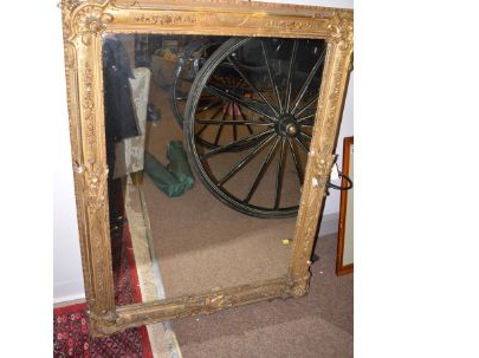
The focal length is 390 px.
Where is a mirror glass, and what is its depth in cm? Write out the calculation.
Position in the image: (206, 157)
Edge pixels: (173, 297), (230, 37)
Span in the image = sqrt((230 - 173)^2 + (297 - 37)^2) = 266 px
Actual span ≈ 100.0 cm
Distance = focal length * actual span / span in the image = 390 * 100.0 / 266 = 146.6 cm
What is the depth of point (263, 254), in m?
1.669
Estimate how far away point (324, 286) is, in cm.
180.4
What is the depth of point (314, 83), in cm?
148.7
